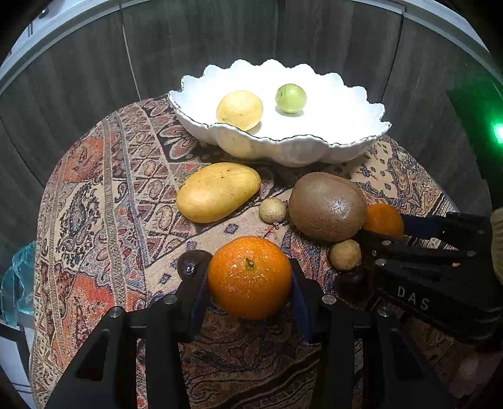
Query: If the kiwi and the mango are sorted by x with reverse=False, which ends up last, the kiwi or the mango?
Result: the kiwi
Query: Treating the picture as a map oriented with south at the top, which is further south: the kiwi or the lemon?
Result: the lemon
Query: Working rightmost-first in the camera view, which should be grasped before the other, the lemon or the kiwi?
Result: the kiwi
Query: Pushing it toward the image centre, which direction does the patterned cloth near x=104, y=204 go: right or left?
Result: right
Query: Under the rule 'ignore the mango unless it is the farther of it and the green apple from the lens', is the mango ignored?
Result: yes
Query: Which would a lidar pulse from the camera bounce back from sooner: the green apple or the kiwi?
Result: the kiwi
